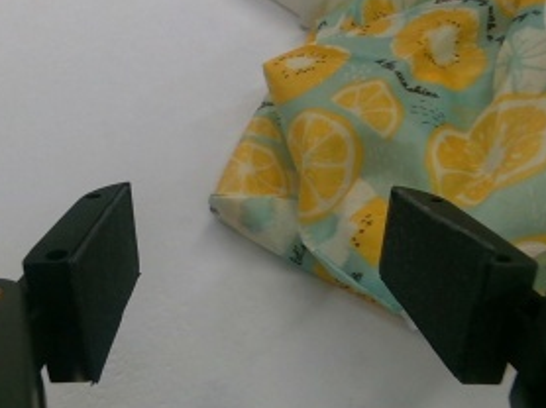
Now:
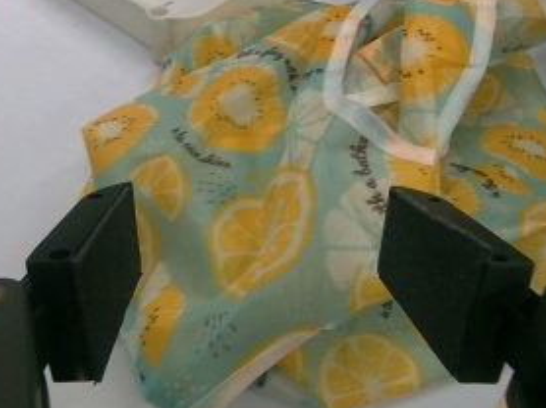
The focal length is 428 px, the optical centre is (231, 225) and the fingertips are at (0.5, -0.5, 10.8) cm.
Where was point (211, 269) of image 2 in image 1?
[429, 182]
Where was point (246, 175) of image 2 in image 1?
[450, 108]
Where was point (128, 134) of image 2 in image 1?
[324, 65]
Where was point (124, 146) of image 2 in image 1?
[321, 74]
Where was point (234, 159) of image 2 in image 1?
[439, 93]
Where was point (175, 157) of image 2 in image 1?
[386, 83]
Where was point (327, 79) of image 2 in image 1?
out of view
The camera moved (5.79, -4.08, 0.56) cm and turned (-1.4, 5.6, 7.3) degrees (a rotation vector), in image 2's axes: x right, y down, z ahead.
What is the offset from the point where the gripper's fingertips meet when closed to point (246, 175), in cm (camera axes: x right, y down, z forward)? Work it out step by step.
In image 1: (450, 108)
Lens distortion: small
Corrected for the turn = (450, 108) rotated by (1.4, -5.6, -7.3) degrees = (385, 78)
Shift in x = 385 - 246 = 139 px
Pixels from centre = 385 - 231 = 154 px
Depth = (focal length * move right - pixels from centre * move ahead) / shift = (428 * 5.79 - 154 * 0.56) / 139 = (2478.12 - 86.24) / 139 = 2391.88 / 139 = 17.2 cm
Right of the camera = (x - centre x) * depth / focal length = (246 - 231) * 17.2 / 428 = 0.6 cm
Down from the camera = (y - centre y) * depth / focal length = (175 - 225) * 17.2 / 428 = -2.0 cm
Offset = (right, down, depth) - fingertips = (0.6, -2.0, 17.2) - (0.5, -0.5, 10.8) = (0.1, -1.5, 6.4) cm
Between the fingers? no
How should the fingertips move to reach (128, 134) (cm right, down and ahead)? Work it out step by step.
In image 1: (324, 65)
Lens distortion: small
Corrected for the turn = (324, 65) rotated by (1.4, -5.6, -7.3) degrees = (260, 47)
Shift in x = 260 - 128 = 132 px
Pixels from centre = 260 - 231 = 29 px
Depth = (focal length * move right - pixels from centre * move ahead) / shift = (428 * 5.79 - 29 * 0.56) / 132 = (2478.12 - 16.24) / 132 = 2461.88 / 132 = 18.7 cm
Right of the camera = (x - centre x) * depth / focal length = (128 - 231) * 18.7 / 428 = -4.5 cm
Down from the camera = (y - centre y) * depth / focal length = (134 - 225) * 18.7 / 428 = -4.0 cm
Offset = (right, down, depth) - fingertips = (-4.5, -4.0, 18.7) - (0.5, -0.5, 10.8) = (-5.0, -3.5, 7.9) cm
Between the fingers? no
